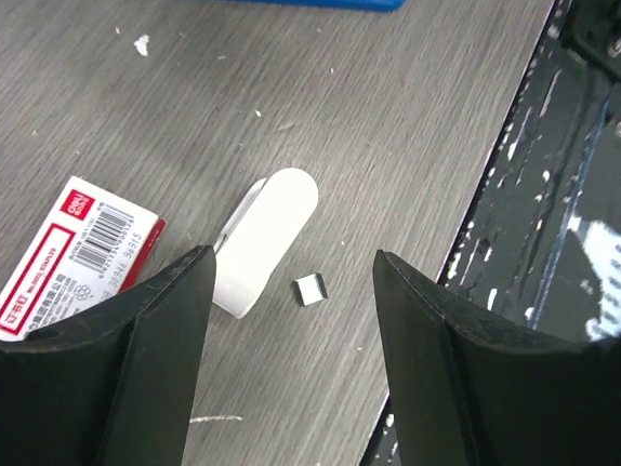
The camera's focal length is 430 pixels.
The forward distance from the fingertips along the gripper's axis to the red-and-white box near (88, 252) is 0.01m.
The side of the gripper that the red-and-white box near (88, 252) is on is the left.
